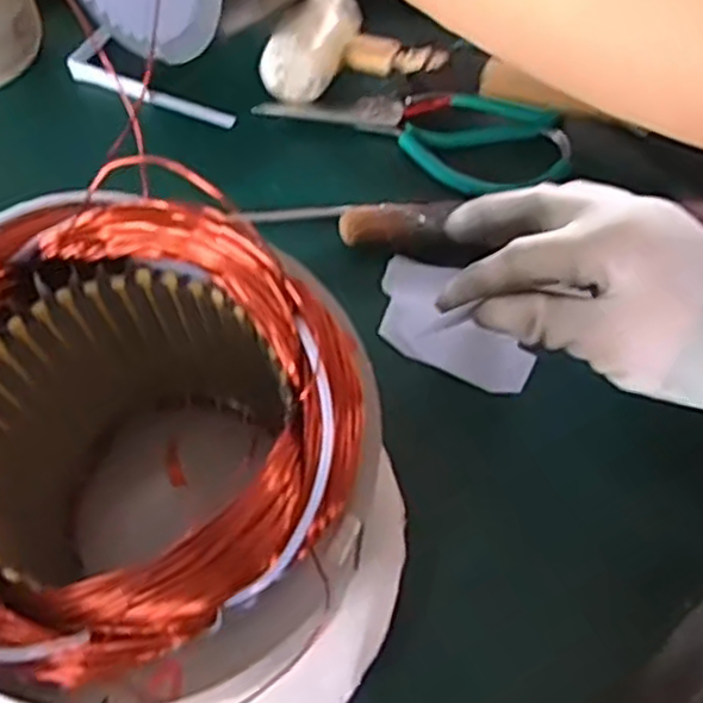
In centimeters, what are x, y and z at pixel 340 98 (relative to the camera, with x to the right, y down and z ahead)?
(-0.7, -15.2, 46.7)

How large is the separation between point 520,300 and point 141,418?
18.4 cm

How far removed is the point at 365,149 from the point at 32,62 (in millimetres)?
229

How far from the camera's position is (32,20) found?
1.589 ft

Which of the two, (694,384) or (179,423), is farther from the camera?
(179,423)

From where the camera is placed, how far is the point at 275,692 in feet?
1.080

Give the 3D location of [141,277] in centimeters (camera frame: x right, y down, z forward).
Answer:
(-7.2, -2.6, 26.4)

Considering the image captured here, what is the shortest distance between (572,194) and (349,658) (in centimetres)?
22.0

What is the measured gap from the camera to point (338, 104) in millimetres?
466

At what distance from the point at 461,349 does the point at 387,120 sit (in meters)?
0.150

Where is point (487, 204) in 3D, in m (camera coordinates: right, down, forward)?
(0.064, -0.069, 0.371)

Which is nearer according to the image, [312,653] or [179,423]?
[312,653]

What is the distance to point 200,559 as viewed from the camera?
0.639 ft

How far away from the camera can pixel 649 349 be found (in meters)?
0.323

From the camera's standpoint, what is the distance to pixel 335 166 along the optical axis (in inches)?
18.86

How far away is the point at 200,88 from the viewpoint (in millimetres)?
474

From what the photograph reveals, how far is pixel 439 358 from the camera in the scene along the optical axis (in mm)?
410

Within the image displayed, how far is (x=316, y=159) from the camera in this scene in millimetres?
481

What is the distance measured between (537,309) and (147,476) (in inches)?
7.73

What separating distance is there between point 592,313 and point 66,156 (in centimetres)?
37.2
